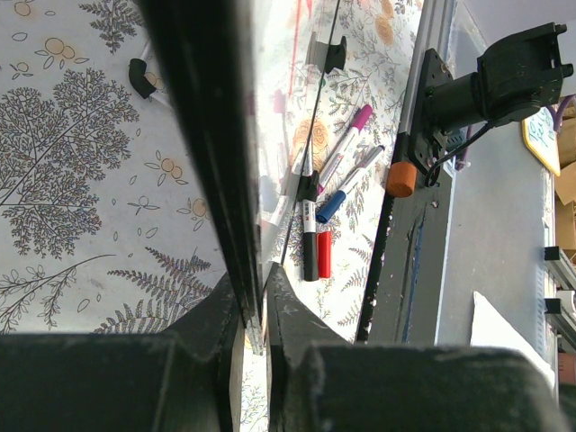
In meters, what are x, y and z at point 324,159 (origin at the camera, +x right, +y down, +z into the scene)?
(0.034, -0.054, 0.375)

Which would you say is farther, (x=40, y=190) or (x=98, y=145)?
(x=98, y=145)

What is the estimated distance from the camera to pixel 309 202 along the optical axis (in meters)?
0.336

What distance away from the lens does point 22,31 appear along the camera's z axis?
20.8 centimetres

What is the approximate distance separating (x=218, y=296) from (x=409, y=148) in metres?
0.423

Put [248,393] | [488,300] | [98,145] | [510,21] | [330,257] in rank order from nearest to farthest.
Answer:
[98,145], [248,393], [330,257], [488,300], [510,21]

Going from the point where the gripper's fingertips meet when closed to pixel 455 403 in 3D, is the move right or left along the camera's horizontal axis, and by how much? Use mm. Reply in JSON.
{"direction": "right", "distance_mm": 27}

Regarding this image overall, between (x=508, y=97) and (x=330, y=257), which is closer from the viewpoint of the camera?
(x=330, y=257)

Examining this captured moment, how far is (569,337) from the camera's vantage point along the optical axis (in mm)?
803

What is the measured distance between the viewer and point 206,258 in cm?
26.8

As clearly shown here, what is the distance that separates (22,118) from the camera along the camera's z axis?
20.1cm

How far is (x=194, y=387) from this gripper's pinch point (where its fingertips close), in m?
0.104

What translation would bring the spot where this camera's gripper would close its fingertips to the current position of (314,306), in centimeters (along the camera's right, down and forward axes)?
(3.6, 5.8, 18.7)

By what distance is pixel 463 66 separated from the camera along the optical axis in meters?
0.660

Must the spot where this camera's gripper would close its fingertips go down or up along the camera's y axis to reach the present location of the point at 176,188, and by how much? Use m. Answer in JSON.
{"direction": "up", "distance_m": 0.039}

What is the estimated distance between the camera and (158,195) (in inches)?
9.88

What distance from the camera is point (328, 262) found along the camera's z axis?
34.3 cm

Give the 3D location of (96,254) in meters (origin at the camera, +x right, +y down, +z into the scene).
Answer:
(-0.112, 0.022, 0.217)

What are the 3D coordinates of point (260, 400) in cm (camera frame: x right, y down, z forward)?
(-2.1, 13.6, 28.1)

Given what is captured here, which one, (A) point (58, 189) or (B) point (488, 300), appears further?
(B) point (488, 300)

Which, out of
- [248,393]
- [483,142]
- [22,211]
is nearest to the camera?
[22,211]

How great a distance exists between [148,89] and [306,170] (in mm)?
150

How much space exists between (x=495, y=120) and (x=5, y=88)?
47.9cm

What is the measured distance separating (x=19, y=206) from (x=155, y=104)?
10.9 cm

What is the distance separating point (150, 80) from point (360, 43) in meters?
0.285

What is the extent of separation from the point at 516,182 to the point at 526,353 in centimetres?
30.8

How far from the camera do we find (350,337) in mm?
362
